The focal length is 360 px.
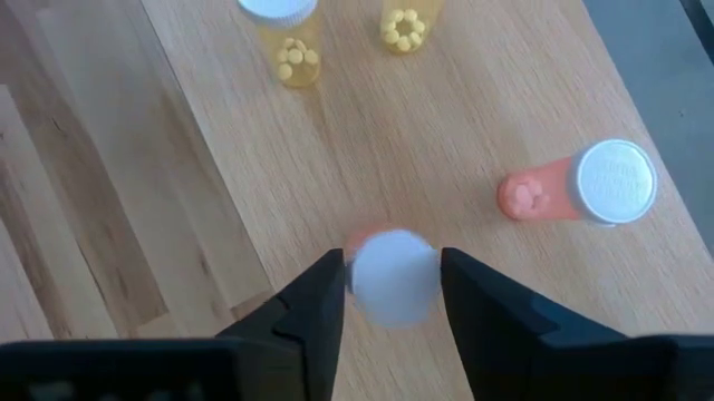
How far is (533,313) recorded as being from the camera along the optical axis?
2.62 inches

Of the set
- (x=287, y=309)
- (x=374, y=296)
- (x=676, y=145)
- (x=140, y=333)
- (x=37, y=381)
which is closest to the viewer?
(x=37, y=381)

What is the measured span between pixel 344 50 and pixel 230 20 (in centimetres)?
5.5

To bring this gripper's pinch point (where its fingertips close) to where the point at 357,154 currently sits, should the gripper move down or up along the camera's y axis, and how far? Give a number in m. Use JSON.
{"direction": "up", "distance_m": 0.041}

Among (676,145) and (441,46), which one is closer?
(441,46)

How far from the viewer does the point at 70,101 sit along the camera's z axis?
0.30 meters

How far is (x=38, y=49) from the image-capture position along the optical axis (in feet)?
0.99

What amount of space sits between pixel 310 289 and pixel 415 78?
0.420 feet

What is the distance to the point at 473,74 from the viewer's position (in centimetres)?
17.5

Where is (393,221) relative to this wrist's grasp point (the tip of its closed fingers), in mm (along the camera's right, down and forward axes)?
(3, -10, 59)

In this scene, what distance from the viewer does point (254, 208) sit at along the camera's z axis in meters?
0.16

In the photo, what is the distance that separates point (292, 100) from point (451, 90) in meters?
0.07

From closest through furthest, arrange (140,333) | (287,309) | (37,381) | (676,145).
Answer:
(37,381) → (287,309) → (140,333) → (676,145)

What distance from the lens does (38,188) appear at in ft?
0.97

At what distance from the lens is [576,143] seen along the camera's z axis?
0.580 ft

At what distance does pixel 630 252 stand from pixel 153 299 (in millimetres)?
331

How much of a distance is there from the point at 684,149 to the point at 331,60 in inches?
56.69

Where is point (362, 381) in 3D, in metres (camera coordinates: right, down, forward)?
(-0.001, 0.081, 0.161)

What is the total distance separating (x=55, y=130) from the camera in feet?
0.98

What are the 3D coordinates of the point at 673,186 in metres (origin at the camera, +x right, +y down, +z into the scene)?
(0.153, -0.007, 0.177)

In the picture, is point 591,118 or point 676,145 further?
point 676,145

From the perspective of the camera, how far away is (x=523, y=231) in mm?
172

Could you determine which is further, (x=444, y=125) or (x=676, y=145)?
(x=676, y=145)

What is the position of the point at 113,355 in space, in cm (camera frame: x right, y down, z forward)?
(-2.5, 1.5, 3.5)

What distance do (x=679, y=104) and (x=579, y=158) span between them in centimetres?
144.7

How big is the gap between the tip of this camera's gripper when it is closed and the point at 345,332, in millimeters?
69

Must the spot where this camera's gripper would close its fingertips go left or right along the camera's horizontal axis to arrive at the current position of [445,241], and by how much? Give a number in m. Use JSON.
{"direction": "right", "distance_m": 0.027}
